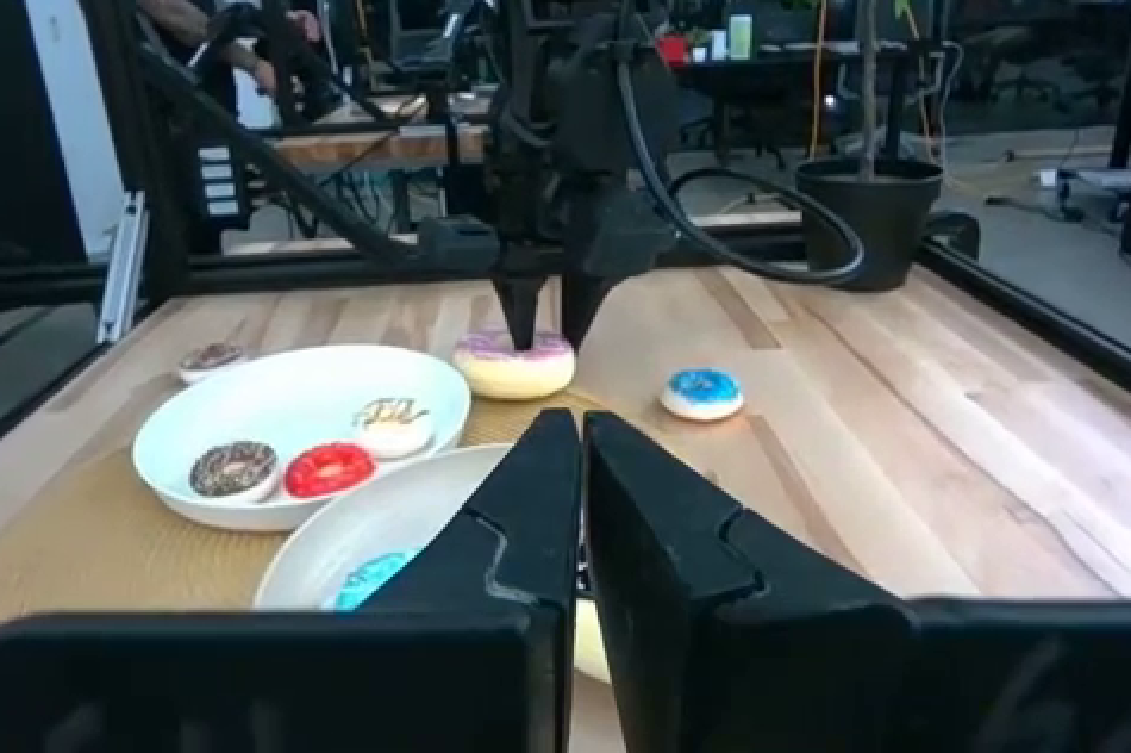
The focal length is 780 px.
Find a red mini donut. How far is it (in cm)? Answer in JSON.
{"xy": [334, 468], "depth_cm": 40.7}
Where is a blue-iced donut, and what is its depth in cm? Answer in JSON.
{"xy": [703, 396], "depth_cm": 47.7}
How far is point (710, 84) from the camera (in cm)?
406.7
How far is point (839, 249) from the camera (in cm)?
65.4
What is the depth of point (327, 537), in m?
0.345
